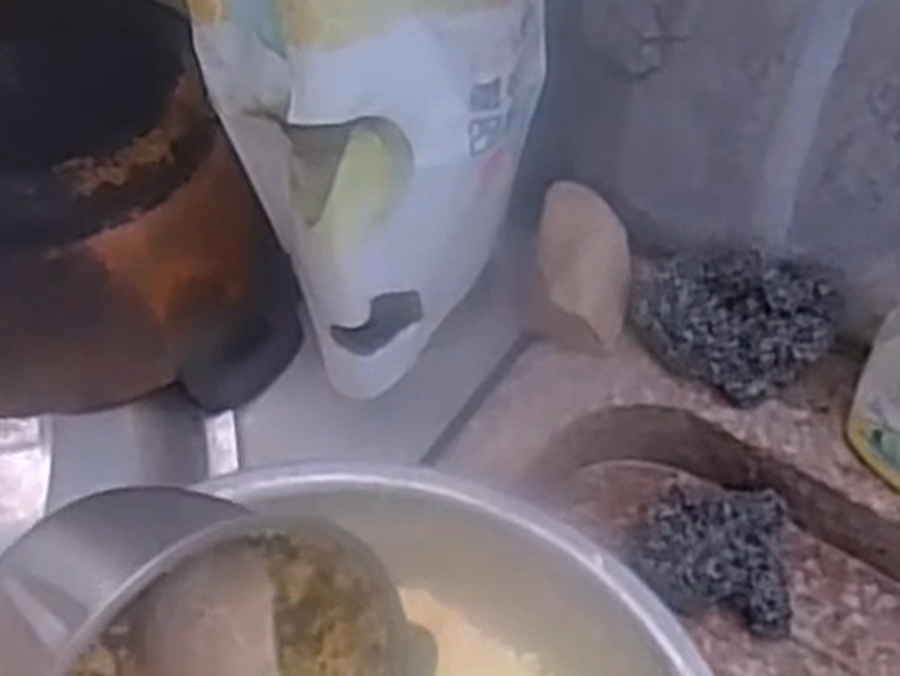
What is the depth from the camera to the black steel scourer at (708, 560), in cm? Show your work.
Edge pixels: (626, 560), (784, 560)
Physical size across the view ≈ 9.4 cm
Apparent size = 784 − 626 = 158 px
Focal length ≈ 1330 px
Distance from the camera = focal length × physical size / apparent size = 1330 × 9.4 / 158 = 79.1 cm
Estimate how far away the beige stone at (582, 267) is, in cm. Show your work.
Edge pixels: (585, 185), (580, 350)
Physical size across the view ≈ 10.4 cm
Apparent size = √((585 − 580)² + (350 − 185)²) = 165 px
Distance from the camera = focal length × physical size / apparent size = 1330 × 10.4 / 165 = 83.8 cm
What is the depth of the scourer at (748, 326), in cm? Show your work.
Edge pixels: (628, 320), (839, 320)
Physical size across the view ≈ 12.8 cm
Apparent size = 839 − 628 = 211 px
Distance from the camera = focal length × physical size / apparent size = 1330 × 12.8 / 211 = 80.7 cm
